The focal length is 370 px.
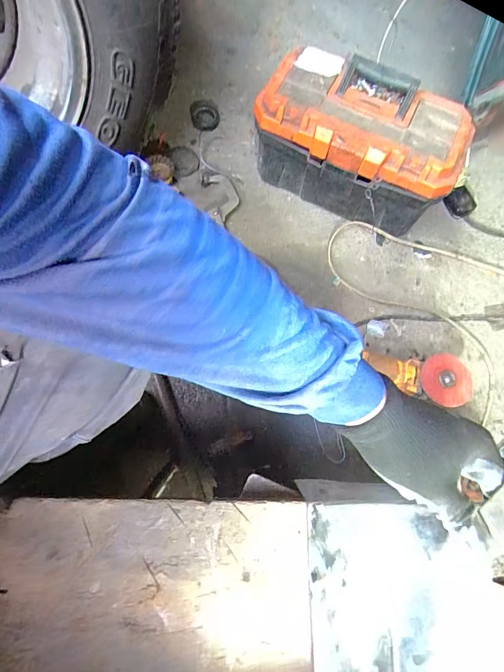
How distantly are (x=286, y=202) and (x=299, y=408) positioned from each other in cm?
66.2

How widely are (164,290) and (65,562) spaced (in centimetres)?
29.4

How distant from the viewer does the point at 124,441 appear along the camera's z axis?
0.643 metres

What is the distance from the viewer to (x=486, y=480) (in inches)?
11.59

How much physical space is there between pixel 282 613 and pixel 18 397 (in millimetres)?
294

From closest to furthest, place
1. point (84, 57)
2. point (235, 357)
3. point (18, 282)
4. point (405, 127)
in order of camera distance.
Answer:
point (18, 282)
point (235, 357)
point (84, 57)
point (405, 127)

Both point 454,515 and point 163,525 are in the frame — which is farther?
point 163,525

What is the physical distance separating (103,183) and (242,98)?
85.5cm

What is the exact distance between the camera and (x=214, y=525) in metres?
0.355

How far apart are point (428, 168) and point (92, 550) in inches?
28.79

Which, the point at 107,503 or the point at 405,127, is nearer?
the point at 107,503

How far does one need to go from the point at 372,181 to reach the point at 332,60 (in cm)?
23.3

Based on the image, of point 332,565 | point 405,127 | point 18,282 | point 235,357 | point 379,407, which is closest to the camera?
point 18,282

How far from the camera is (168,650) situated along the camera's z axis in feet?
1.058

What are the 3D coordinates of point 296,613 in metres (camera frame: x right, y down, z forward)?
(0.041, 0.252, 0.336)

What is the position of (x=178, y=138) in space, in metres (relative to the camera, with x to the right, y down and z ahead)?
(-0.173, -0.468, 0.879)

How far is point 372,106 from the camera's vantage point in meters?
0.672

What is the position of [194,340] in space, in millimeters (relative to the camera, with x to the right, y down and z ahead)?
(-37, 3, 239)

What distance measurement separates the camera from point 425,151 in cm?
64.3

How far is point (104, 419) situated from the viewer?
0.331 meters

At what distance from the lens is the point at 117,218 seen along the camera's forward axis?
19.7cm

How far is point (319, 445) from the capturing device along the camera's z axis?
63.8 centimetres

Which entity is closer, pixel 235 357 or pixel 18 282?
pixel 18 282
